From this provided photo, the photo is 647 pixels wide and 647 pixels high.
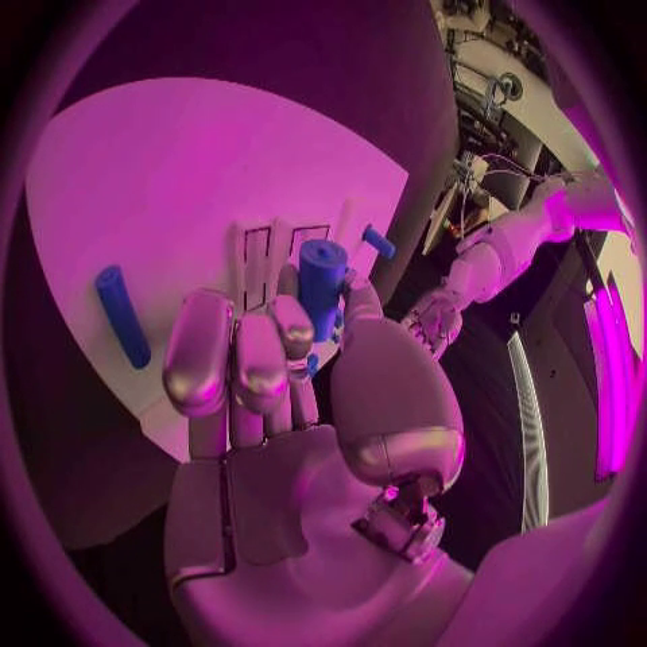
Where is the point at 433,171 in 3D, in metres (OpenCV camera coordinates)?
(0.278, -0.296, 0.336)

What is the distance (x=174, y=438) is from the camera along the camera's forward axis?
13.9cm

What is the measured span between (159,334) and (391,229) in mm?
368

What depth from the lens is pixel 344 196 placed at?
0.553 ft

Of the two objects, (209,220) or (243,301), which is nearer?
(209,220)

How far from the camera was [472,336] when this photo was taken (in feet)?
4.874

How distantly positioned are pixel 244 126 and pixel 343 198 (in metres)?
0.117

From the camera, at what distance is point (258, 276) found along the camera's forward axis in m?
0.129

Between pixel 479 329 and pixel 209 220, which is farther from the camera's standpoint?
pixel 479 329

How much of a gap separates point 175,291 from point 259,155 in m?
0.086

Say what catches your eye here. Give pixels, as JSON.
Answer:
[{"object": "short blue cylinder", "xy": [321, 282]}, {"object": "longer blue cylinder", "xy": [121, 317]}]

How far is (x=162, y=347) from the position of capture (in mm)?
101

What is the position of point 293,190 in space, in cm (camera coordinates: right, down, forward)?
(-2.0, -8.0, 12.3)

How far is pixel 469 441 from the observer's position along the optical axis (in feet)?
2.741

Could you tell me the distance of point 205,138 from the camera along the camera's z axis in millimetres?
63

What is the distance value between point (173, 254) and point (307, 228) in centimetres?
9.3

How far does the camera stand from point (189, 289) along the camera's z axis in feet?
0.332

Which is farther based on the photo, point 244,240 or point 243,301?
point 243,301
